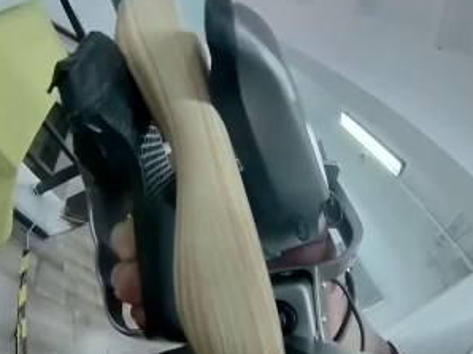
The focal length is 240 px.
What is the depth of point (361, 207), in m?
3.128
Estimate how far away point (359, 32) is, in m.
2.198
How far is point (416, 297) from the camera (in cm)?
246.4
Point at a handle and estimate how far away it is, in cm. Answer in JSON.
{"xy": [223, 286], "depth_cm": 7.4}
